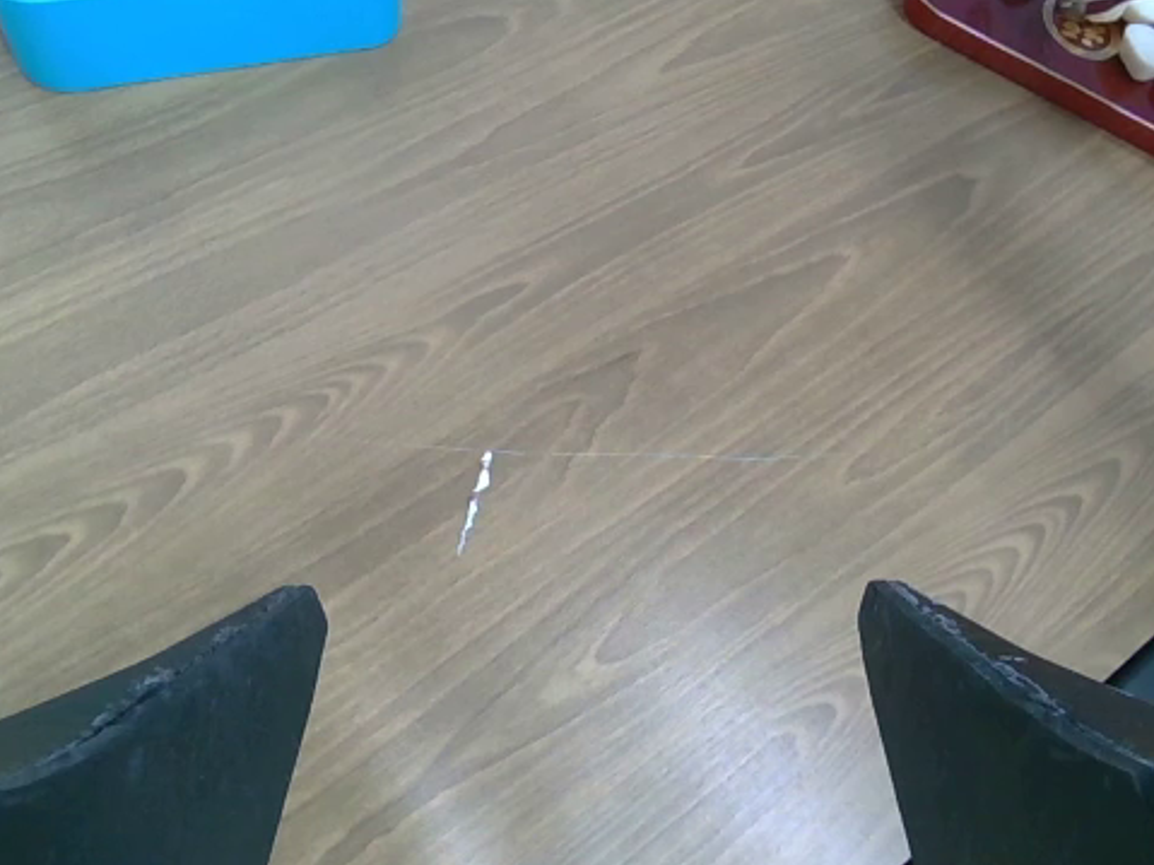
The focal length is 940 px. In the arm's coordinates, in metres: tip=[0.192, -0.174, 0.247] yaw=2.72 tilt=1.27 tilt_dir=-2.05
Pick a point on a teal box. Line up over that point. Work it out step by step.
Teal box: at (126, 27)
Going straight down, the gripper lands at: (478, 765)
Error right in the image ~ -0.174 m
Error up in the image ~ 0.311 m
Image right, in the arm's axes = (cos(yaw), sin(yaw)) = (cos(2.72), sin(2.72)) = (-0.912, 0.409)
Image up, in the arm's axes = (-sin(yaw), cos(yaw)) = (-0.409, -0.912)
Move = error right * image right + error up * image up = -0.174 * (-0.912, 0.409) + 0.311 * (-0.409, -0.912) = (0.031, -0.355) m
Target = tip + move = (0.192, -0.174) + (0.031, -0.355) = (0.223, -0.529) m
Length of the move = sqrt(0.031**2 + (-0.355)**2) = 0.356 m
Lined up already (within 0.02 m)? 0.356 >= 0.02, so no
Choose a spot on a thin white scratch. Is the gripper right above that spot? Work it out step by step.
Thin white scratch: at (485, 461)
Going straight down, the gripper lands at: (478, 765)
Error right in the image ~ -0.003 m
Error up in the image ~ 0.130 m
Image right, in the arm's axes = (cos(yaw), sin(yaw)) = (cos(2.72), sin(2.72)) = (-0.912, 0.409)
Image up, in the arm's axes = (-sin(yaw), cos(yaw)) = (-0.409, -0.912)
Move = error right * image right + error up * image up = -0.003 * (-0.912, 0.409) + 0.130 * (-0.409, -0.912) = (-0.050, -0.120) m
Target = tip + move = (0.192, -0.174) + (-0.050, -0.120) = (0.142, -0.294) m
Length of the move = sqrt((-0.050)**2 + (-0.120)**2) = 0.130 m
Lined up (within 0.02 m)? 0.130 >= 0.02, so no
